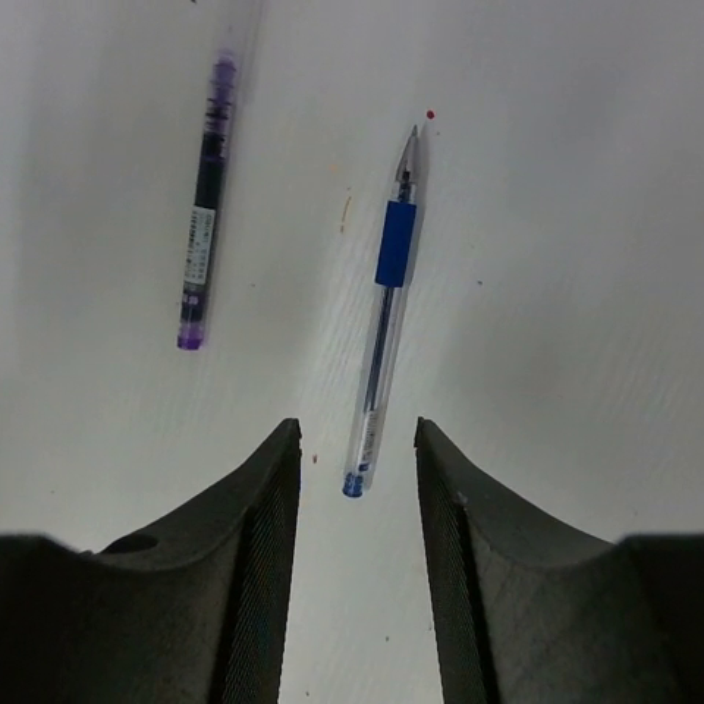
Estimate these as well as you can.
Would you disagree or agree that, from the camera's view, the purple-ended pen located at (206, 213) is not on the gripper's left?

disagree

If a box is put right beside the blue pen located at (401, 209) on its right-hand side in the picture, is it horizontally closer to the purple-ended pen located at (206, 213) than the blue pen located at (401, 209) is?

no

